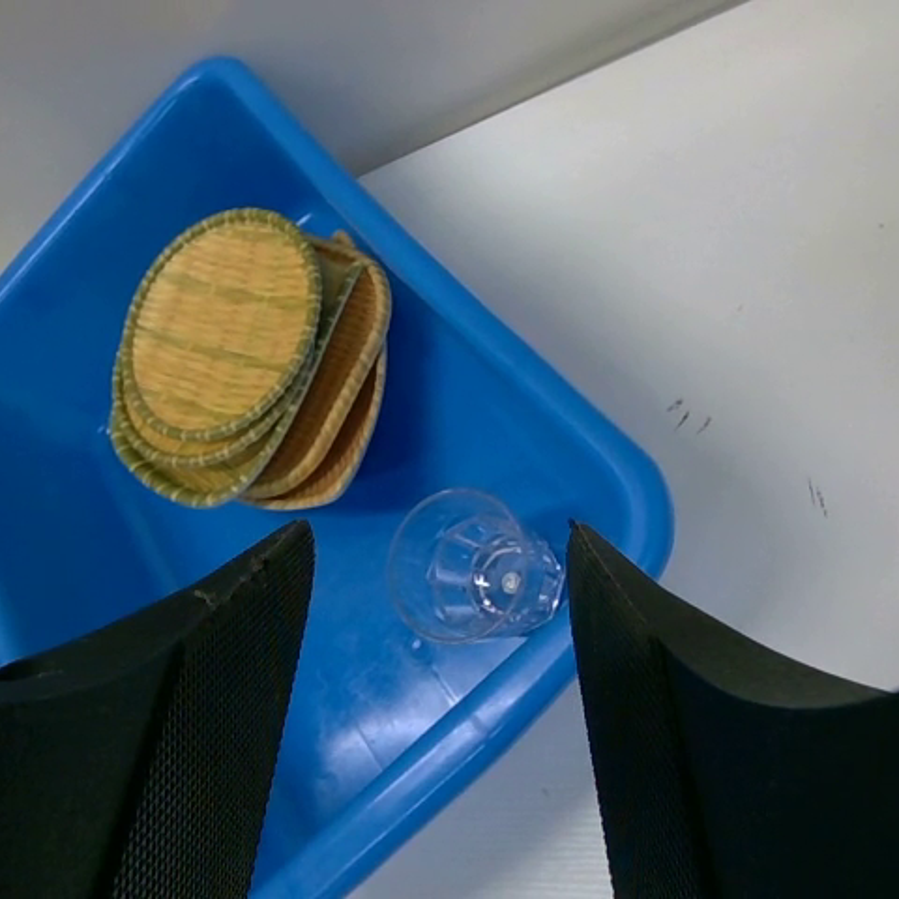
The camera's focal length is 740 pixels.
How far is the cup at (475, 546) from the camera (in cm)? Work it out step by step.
Physical span ≈ 8.2 cm
Edge pixels: (475, 489), (475, 641)
Apparent span = 641 − 489 = 152 px
Depth = focal length × physical span ÷ apparent span = 740 × 8.2 ÷ 152 = 39.9 cm
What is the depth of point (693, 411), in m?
0.46
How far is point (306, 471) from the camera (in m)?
0.51
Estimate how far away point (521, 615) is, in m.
0.41
